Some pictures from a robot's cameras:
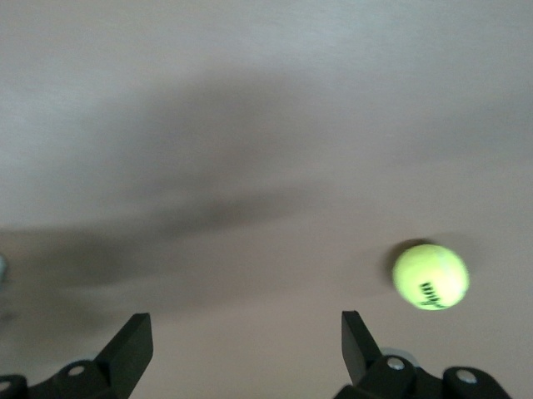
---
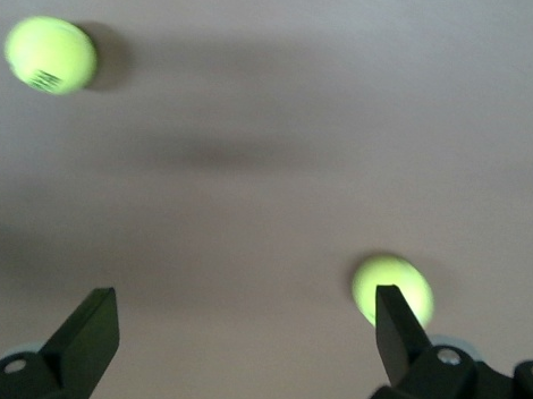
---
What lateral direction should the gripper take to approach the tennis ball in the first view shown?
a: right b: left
a: right
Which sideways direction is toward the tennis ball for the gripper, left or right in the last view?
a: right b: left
b: left
